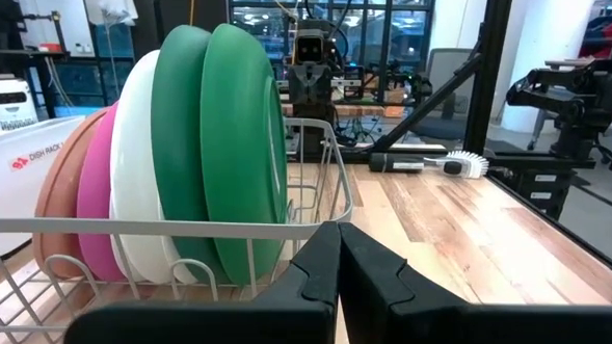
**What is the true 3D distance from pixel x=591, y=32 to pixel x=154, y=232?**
488.5 centimeters

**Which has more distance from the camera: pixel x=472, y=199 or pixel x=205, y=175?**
pixel x=472, y=199

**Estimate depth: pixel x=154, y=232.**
21.5 centimeters

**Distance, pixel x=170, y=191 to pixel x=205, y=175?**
2.8 centimeters

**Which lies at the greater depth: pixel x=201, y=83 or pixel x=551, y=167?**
pixel x=551, y=167

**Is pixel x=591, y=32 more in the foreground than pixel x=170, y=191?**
no

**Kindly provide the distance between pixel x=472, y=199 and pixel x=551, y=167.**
37.2 centimeters

